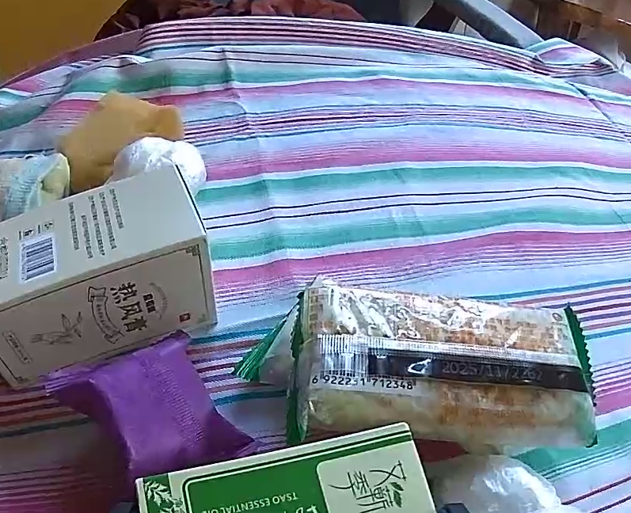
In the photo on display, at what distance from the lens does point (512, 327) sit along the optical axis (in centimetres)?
15.7

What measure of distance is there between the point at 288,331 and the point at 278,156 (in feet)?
0.478

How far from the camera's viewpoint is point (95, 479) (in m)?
0.150

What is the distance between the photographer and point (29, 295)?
150mm

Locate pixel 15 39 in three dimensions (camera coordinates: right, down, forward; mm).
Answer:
(-521, -436, 707)

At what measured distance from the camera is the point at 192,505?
9.5cm

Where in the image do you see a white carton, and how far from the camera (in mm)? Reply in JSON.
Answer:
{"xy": [93, 267], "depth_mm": 158}

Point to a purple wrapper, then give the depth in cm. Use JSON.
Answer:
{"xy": [157, 409], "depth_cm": 13.9}

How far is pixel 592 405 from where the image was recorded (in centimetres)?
14.0

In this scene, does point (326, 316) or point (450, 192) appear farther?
point (450, 192)

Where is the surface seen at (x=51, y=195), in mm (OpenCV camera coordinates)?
(-135, -39, 228)

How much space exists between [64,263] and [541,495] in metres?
0.178

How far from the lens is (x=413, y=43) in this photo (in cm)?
43.5

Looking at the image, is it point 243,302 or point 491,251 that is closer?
point 243,302

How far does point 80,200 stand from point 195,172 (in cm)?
6.4

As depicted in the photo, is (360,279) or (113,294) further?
(360,279)

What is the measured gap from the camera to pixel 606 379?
0.196 meters

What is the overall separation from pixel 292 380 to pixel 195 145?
0.195 meters

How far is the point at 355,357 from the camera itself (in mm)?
145
